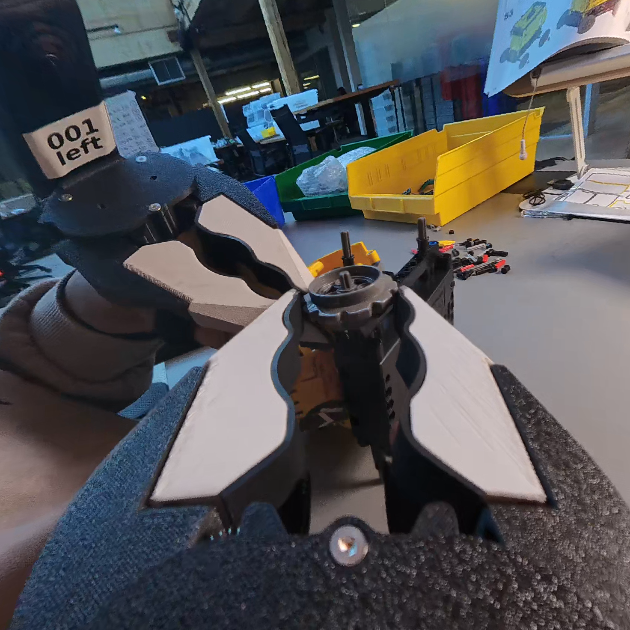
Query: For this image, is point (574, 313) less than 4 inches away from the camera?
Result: No.
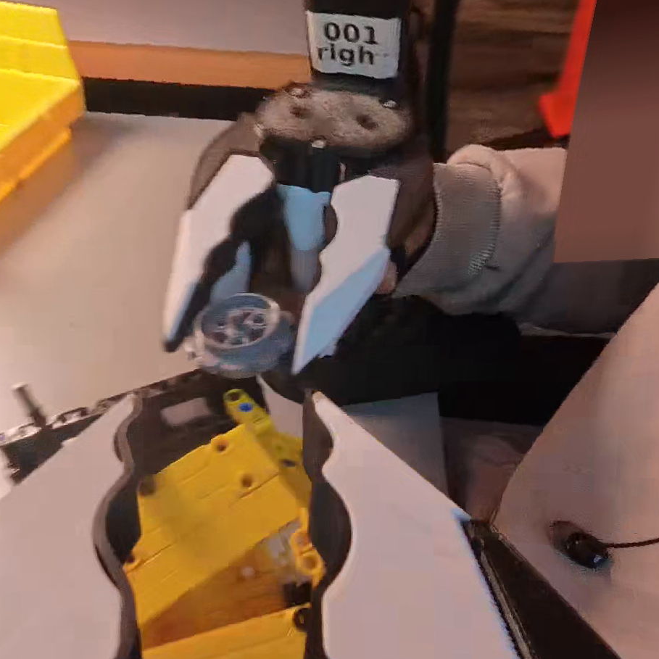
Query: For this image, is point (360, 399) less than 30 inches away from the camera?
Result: Yes.
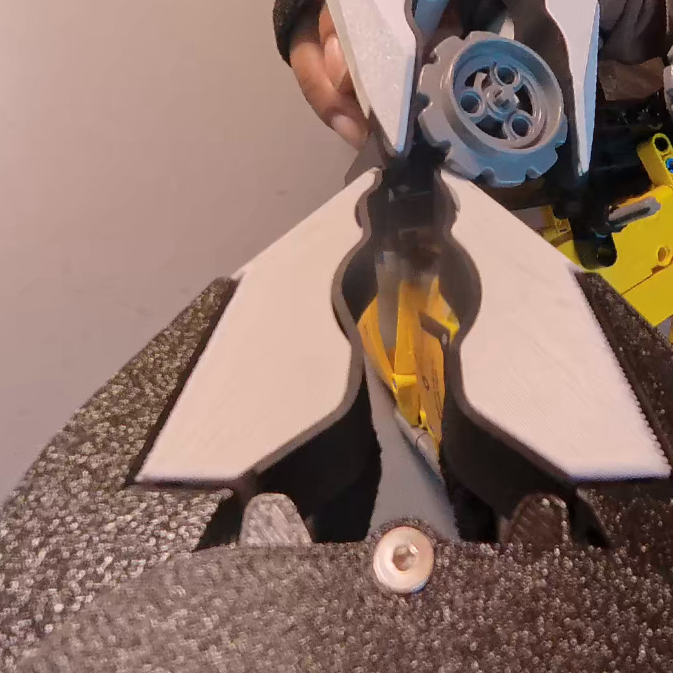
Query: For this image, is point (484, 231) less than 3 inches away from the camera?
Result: No.
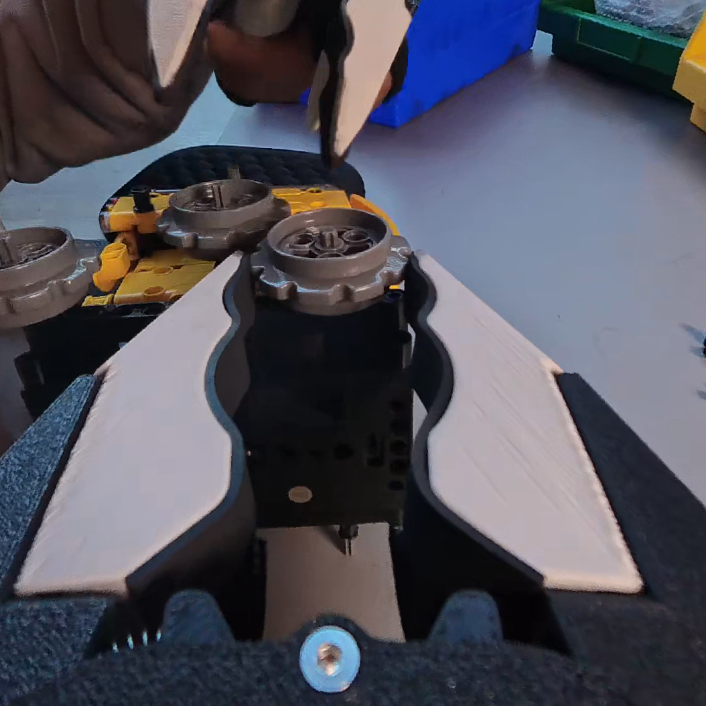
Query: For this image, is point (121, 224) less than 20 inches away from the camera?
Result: Yes.
